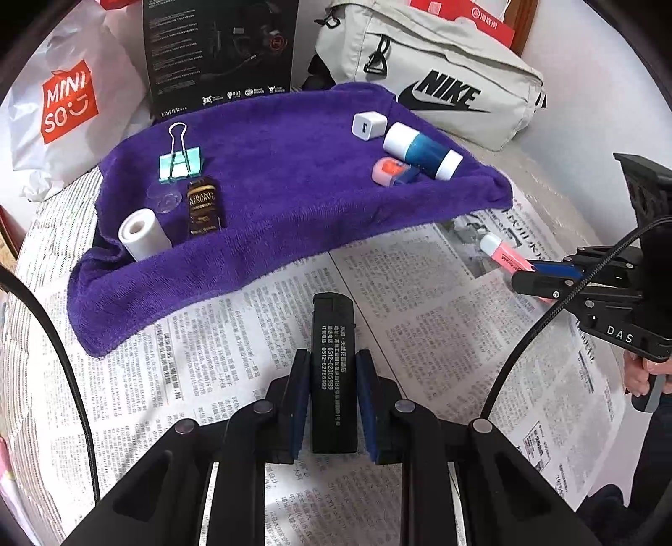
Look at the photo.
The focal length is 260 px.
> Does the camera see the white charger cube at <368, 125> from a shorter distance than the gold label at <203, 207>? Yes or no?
no
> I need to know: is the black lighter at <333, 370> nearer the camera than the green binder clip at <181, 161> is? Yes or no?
yes
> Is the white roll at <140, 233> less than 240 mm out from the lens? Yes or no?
yes
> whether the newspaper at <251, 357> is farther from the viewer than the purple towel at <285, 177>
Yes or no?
no
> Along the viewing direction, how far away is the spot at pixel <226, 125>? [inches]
About 8.8 in.
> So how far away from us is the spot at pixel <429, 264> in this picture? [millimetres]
Roughly 177 mm.
